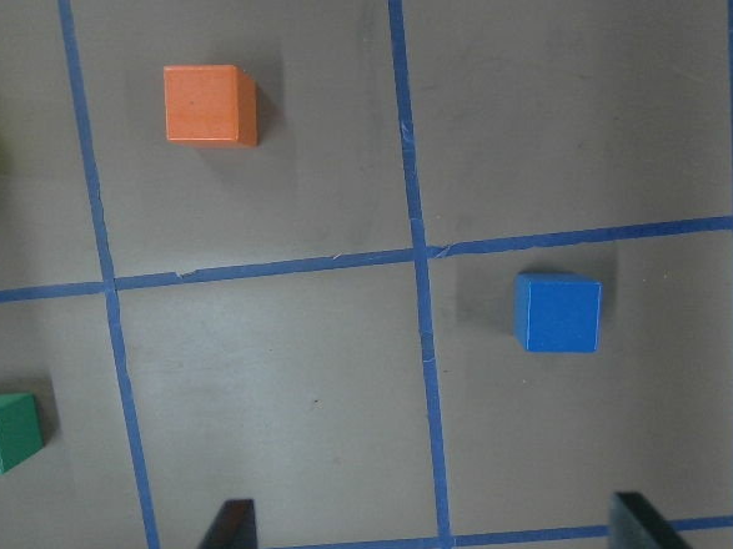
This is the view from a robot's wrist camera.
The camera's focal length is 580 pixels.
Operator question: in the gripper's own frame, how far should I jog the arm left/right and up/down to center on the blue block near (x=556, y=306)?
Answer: right 10.3 cm and up 2.7 cm
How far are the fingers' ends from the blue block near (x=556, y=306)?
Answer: 26.1 cm
